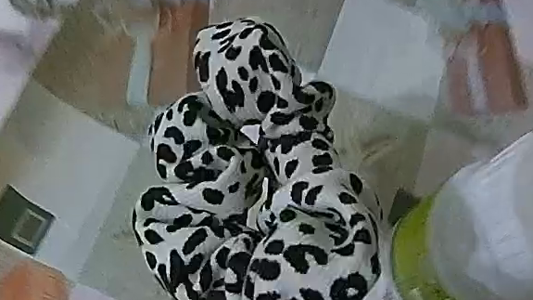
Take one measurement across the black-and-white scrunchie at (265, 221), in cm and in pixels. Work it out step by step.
Real size: about 4.8 cm
Edge pixels: (156, 278), (333, 149)
Size in pixels = sqrt((333 - 156)^2 + (278 - 149)^2) = 219 px
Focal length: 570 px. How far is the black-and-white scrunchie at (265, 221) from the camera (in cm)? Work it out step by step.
Distance from the camera = focal length * real size / size in pixels = 570 * 4.8 / 219 = 12.5 cm
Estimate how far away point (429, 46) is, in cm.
29.5
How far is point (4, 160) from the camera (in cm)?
21.4
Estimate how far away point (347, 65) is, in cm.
28.1
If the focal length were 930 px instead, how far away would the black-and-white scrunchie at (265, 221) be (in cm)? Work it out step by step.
Distance from the camera = focal length * real size / size in pixels = 930 * 4.8 / 219 = 20.4 cm
